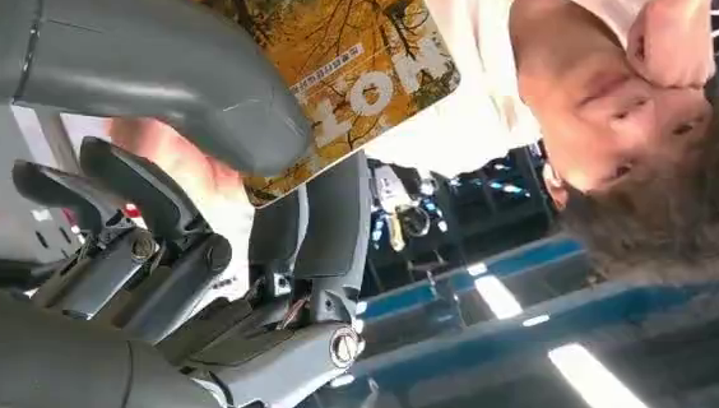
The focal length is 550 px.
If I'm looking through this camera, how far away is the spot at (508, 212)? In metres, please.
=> 5.631 m
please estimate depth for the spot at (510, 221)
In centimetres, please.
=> 563.6 cm
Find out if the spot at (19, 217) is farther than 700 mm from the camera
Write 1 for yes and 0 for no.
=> 1
